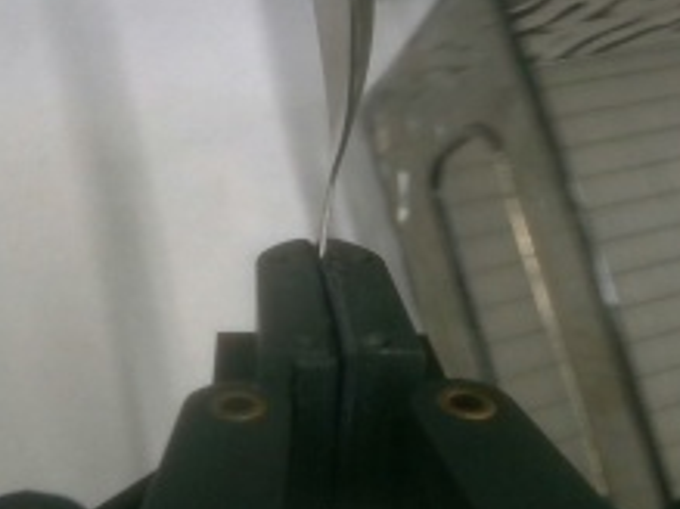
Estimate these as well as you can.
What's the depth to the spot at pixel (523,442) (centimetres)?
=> 6.8
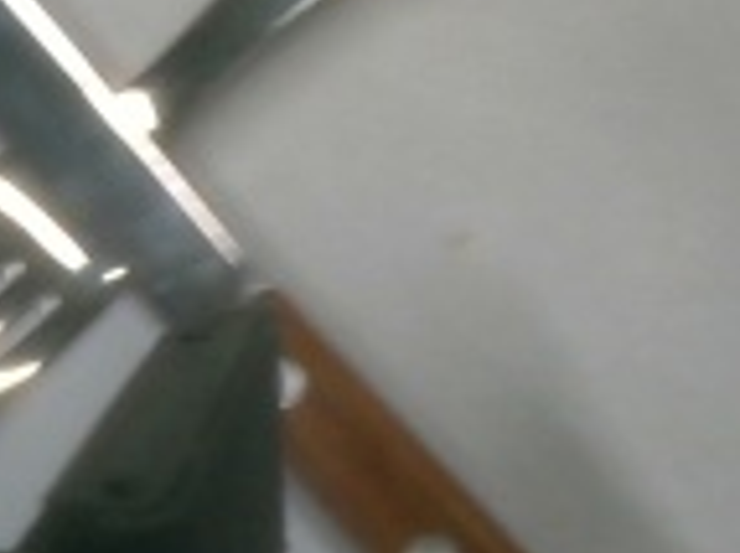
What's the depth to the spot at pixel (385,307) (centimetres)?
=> 14.7
